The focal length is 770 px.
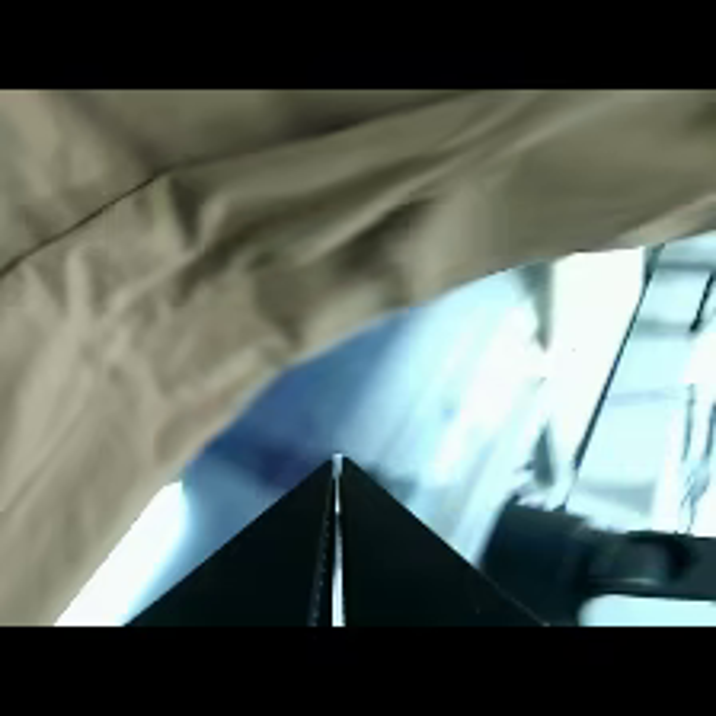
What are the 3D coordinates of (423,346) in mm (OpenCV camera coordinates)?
(62, -16, 530)

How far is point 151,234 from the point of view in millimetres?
310

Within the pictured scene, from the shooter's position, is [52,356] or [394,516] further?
[52,356]

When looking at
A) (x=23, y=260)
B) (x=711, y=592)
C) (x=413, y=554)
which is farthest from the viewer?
(x=711, y=592)

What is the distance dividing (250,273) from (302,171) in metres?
0.055

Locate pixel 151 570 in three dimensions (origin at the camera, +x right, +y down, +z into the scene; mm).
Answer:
(-81, 90, 343)

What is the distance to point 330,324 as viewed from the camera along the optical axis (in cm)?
42.0

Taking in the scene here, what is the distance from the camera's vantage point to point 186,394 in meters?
0.339

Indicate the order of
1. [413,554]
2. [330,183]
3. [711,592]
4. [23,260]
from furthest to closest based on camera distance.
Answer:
[711,592] > [330,183] > [23,260] > [413,554]

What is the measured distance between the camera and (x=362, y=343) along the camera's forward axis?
465mm

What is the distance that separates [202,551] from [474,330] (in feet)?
1.013

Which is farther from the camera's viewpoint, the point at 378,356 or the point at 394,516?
the point at 378,356

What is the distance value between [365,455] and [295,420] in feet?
0.282

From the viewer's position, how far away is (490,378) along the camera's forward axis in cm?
63.7

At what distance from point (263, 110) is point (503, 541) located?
1.316ft

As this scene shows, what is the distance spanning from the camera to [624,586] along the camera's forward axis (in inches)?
22.46

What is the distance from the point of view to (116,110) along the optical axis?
0.954 feet

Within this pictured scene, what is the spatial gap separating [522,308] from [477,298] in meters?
0.098

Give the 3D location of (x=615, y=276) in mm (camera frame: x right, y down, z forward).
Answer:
(266, -89, 726)

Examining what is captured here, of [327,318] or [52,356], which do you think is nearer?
[52,356]

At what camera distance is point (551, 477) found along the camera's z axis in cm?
76.9

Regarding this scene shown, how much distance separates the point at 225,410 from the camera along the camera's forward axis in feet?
1.190

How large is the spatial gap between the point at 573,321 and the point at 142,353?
1.631 ft
